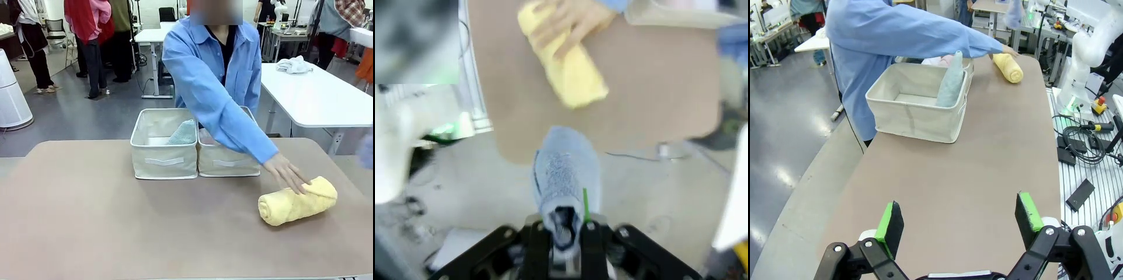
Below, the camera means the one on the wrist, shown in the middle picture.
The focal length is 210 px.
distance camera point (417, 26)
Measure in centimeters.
49.9 cm
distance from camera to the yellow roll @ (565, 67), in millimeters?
361 mm
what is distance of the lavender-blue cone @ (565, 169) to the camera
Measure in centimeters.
14.1 cm
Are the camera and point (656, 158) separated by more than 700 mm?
Yes
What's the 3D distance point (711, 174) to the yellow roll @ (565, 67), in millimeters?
1835 mm
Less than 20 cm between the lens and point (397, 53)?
No
